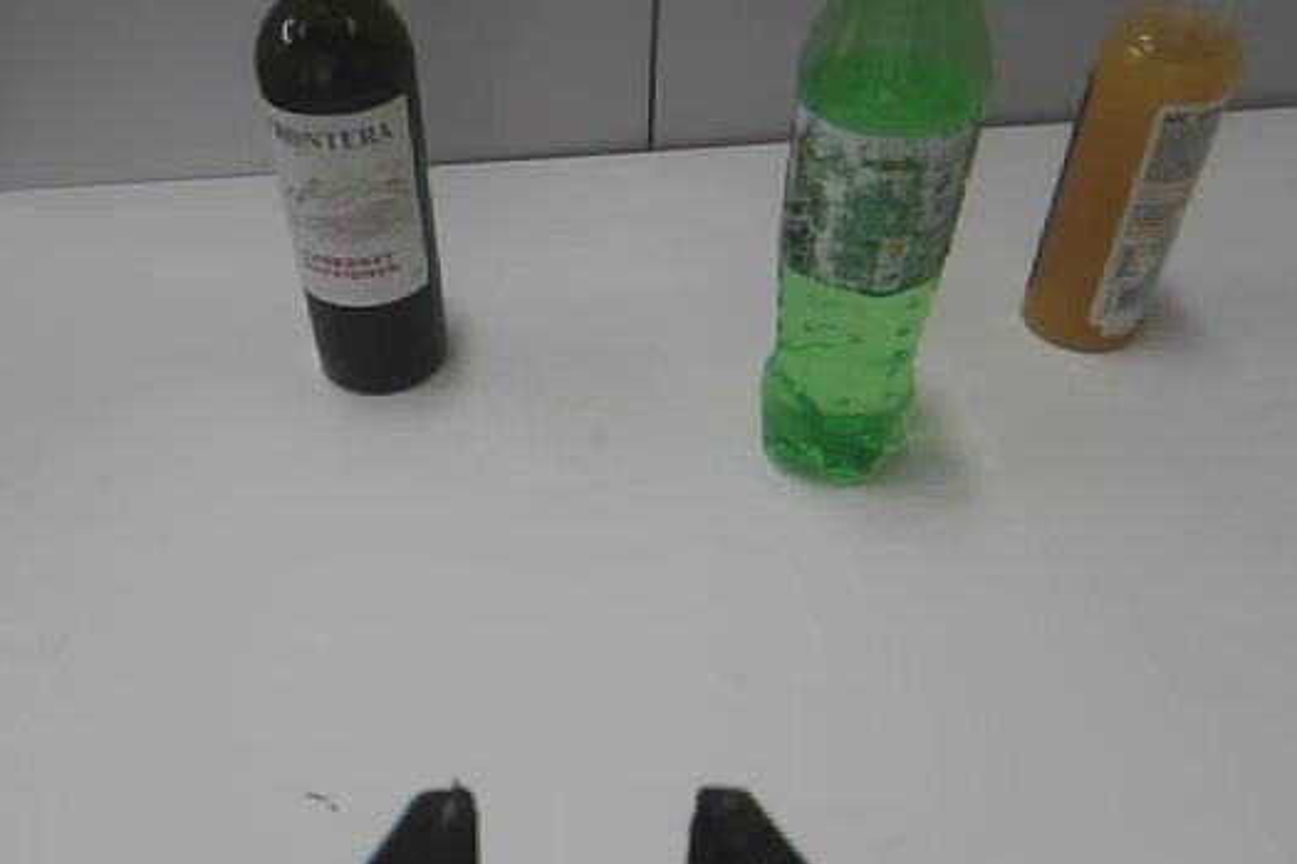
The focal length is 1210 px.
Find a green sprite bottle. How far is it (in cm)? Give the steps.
Location: (874, 236)
Edges: (781, 226), (950, 247)
Span in the image = √((950 - 781)² + (247 - 226)²) = 170 px
Real span ≈ 5.9 cm
Distance = focal length × real span / span in the image = 1210 × 5.9 / 170 = 42.0 cm
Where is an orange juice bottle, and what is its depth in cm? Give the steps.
Location: (1124, 172)
Edges: (1065, 153), (1189, 202)
Span in the image = √((1189 - 1065)² + (202 - 153)²) = 133 px
Real span ≈ 5.4 cm
Distance = focal length × real span / span in the image = 1210 × 5.4 / 133 = 49.1 cm
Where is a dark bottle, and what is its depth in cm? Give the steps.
Location: (350, 196)
Edges: (282, 203), (430, 186)
Span in the image = √((430 - 282)² + (203 - 186)²) = 149 px
Real span ≈ 6.0 cm
Distance = focal length × real span / span in the image = 1210 × 6.0 / 149 = 48.7 cm
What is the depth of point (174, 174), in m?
0.69
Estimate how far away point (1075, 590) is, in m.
0.47
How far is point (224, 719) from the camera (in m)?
0.43
